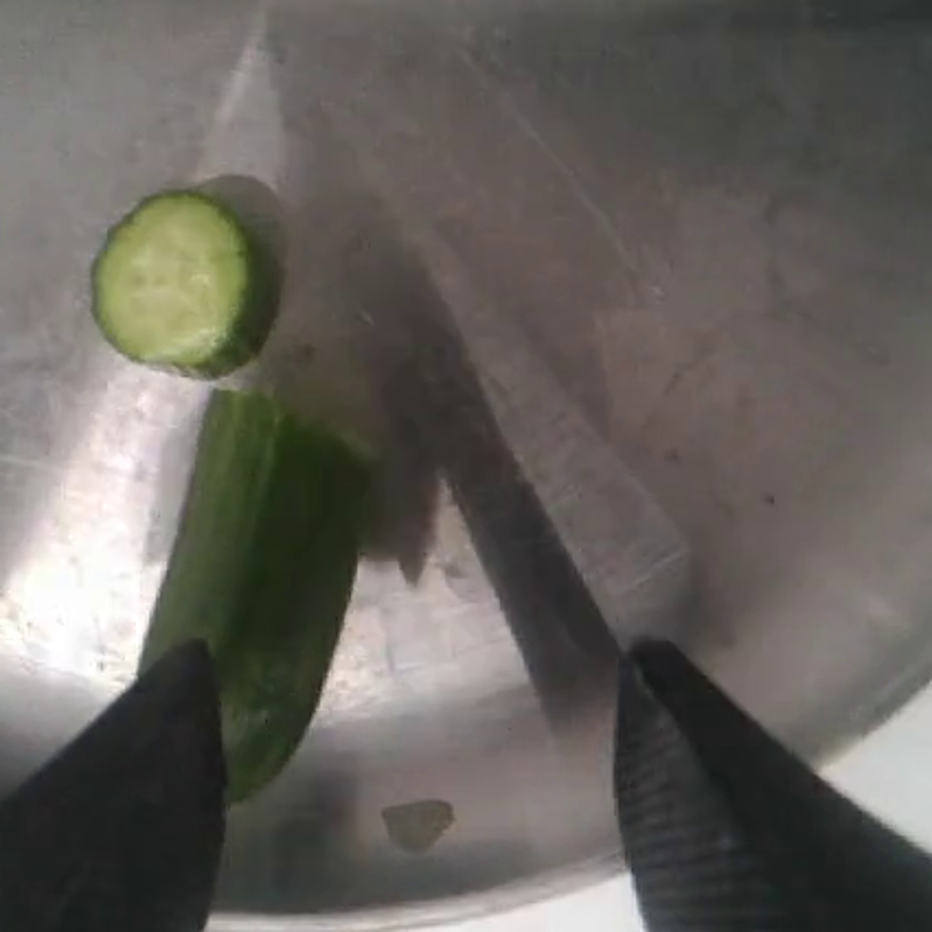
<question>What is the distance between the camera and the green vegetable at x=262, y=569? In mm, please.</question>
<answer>133 millimeters</answer>
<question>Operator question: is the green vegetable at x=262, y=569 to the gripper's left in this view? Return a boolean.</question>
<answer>true</answer>
